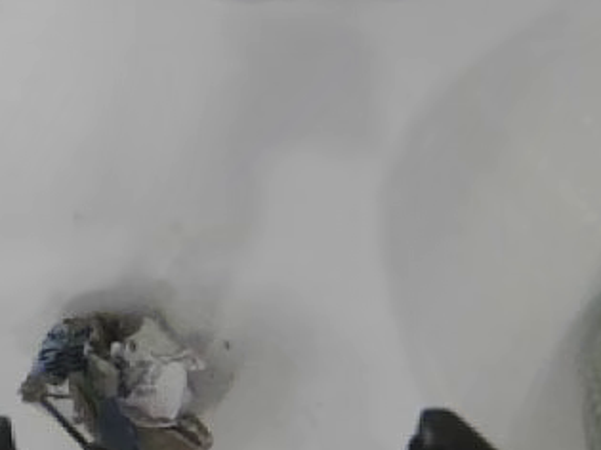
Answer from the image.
Measured from the camera, the crumpled paper at pixel (123, 397) is 17.9 centimeters away.
The surface at (474, 391) lies at roughly 20.5 centimeters from the camera.
The distance from the camera to the surface at (395, 300) is 19.9 centimeters.
Looking through the camera, the surface at (77, 197) is about 18.7 centimeters away.
Straight-line distance, the crumpled paper at pixel (123, 397) to the surface at (582, 132): 10.5 centimeters.
Seen from the camera, the surface at (298, 151) lies at a depth of 18.9 centimeters.
Relative to the camera, the surface at (449, 307) sits at a depth of 20.0 centimeters.
Looking through the camera, the surface at (582, 132) is about 19.4 centimeters away.
